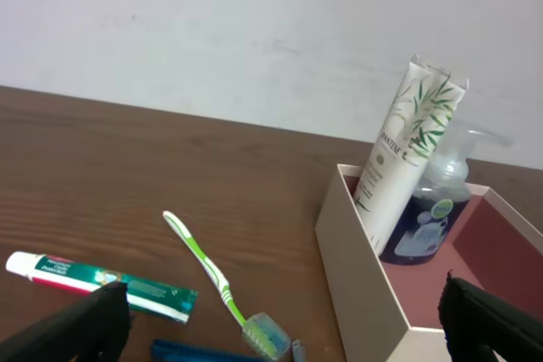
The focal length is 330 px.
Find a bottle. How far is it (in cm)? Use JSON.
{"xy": [431, 91], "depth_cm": 25.2}
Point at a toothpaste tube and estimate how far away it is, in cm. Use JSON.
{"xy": [159, 298], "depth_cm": 25.9}
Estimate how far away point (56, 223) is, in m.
0.315
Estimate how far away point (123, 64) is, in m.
0.534
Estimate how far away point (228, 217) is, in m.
0.379
